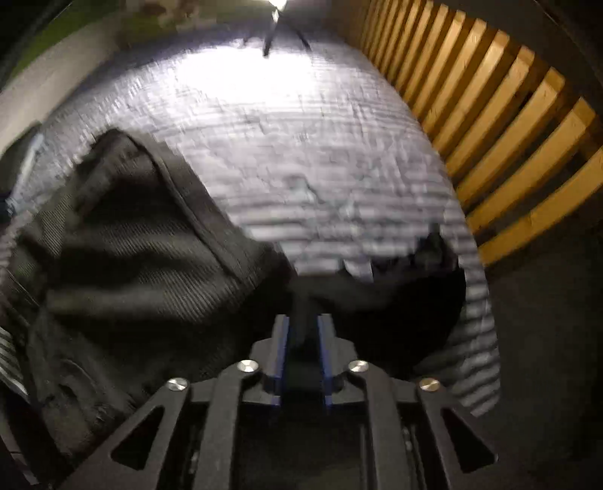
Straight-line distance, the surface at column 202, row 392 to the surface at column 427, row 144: 43.4 centimetres.
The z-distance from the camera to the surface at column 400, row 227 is 24.2 centimetres.
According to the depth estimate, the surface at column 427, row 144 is 32.4 centimetres from the camera.
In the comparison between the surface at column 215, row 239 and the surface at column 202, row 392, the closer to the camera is the surface at column 202, row 392.
